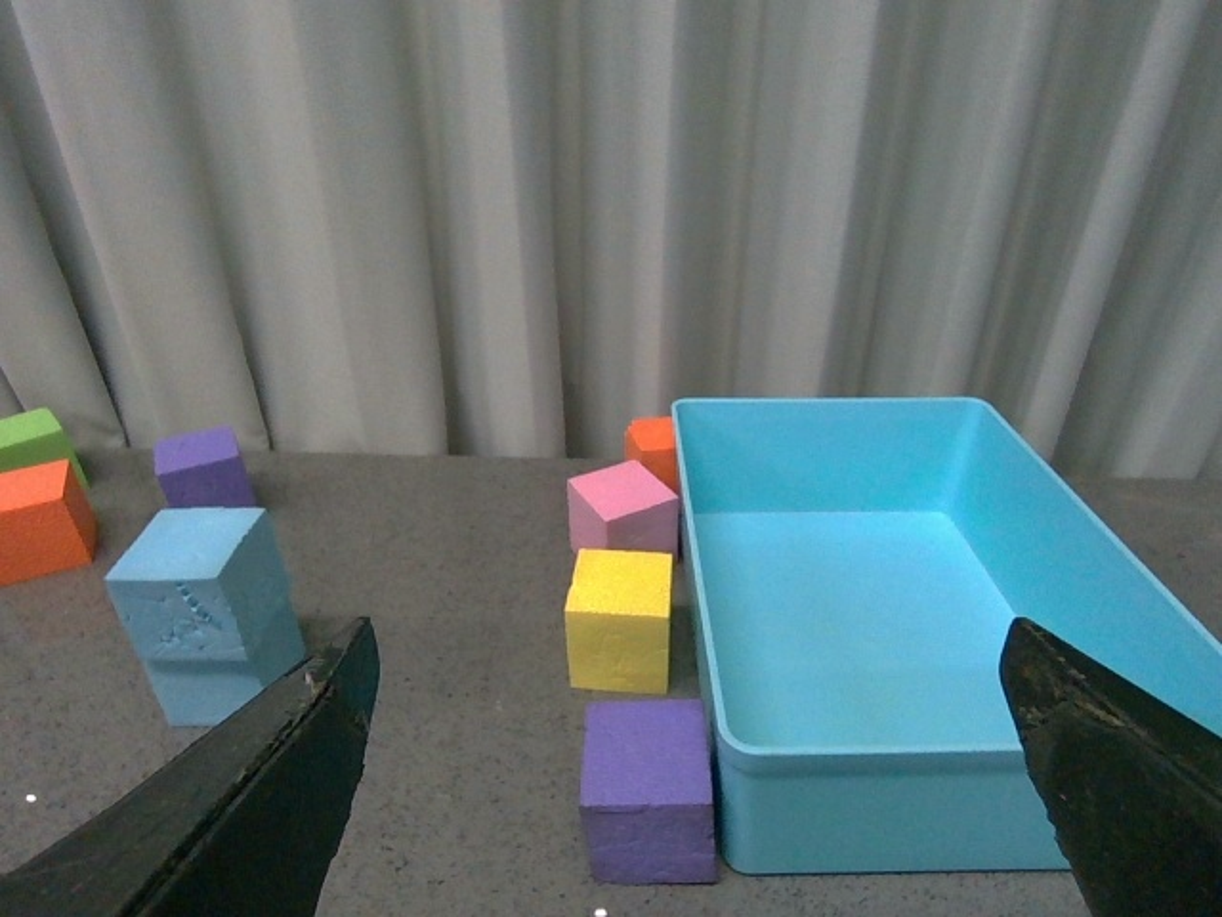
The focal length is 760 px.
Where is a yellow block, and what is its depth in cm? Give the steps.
Position in the image: (617, 610)
Edges: (565, 619), (668, 623)
Span in the image = √((668 - 565)² + (623 - 619)²) = 103 px
Real span ≈ 5.9 cm
Depth = focal length × real span / span in the image = 760 × 5.9 / 103 = 43.5 cm
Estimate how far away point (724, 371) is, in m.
0.740
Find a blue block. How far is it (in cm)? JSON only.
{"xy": [197, 591], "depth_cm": 38.5}
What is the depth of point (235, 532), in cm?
41.3
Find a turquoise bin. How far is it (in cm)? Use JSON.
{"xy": [871, 539], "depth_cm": 59.5}
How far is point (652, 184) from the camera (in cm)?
60.8
